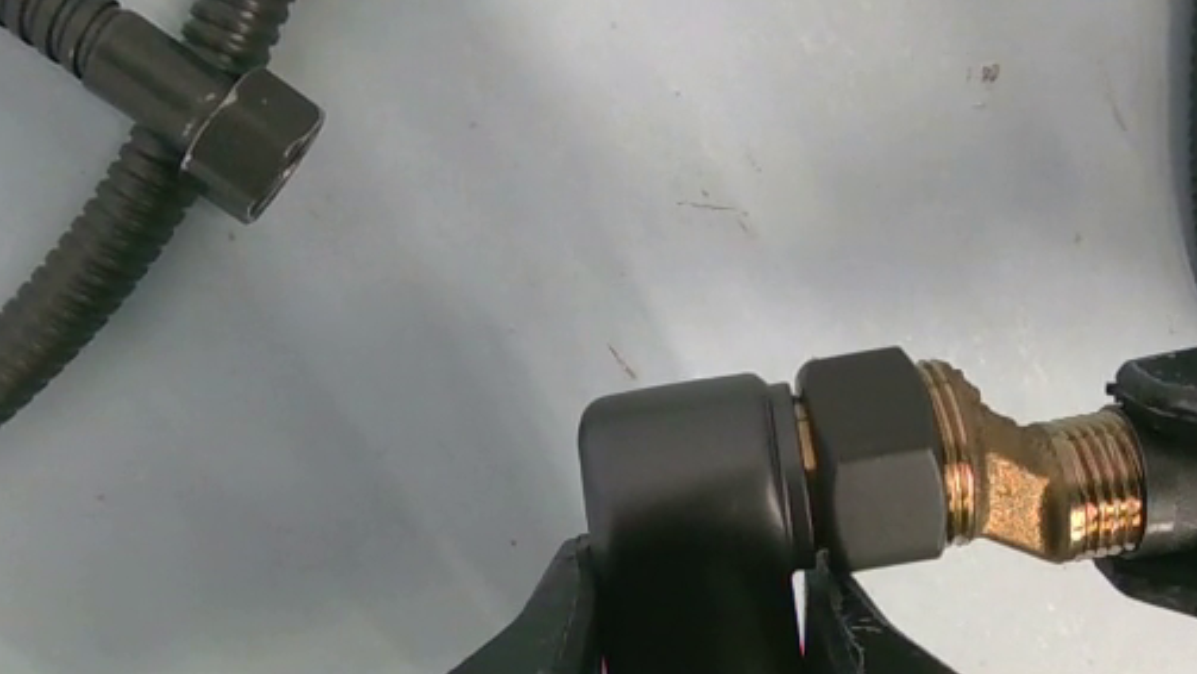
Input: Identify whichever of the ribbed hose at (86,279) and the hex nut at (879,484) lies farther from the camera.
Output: ribbed hose
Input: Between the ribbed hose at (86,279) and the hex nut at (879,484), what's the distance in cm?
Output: 14.4
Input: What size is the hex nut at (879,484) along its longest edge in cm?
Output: 2.7
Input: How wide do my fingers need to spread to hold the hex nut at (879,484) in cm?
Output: 1.5
